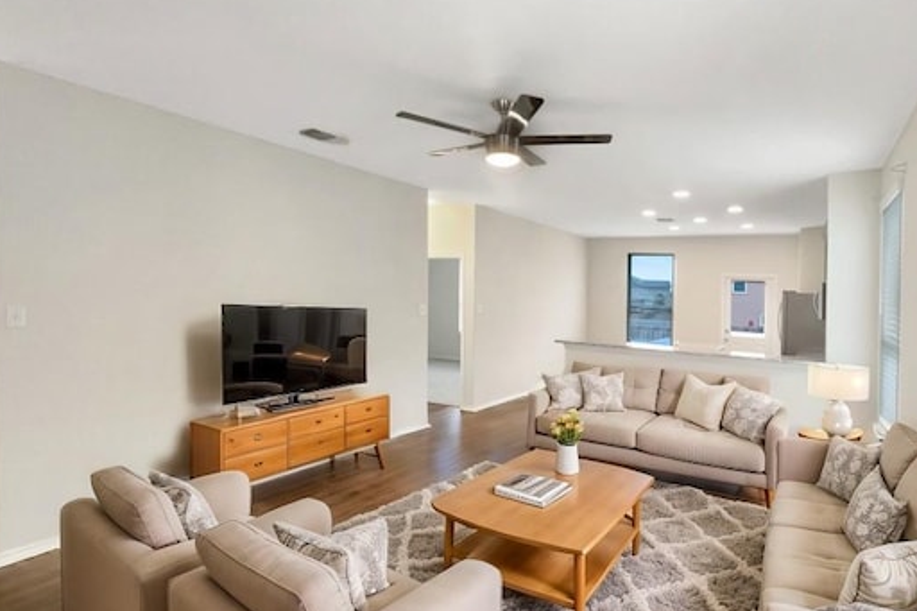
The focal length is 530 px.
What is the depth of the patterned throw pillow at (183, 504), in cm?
194.4
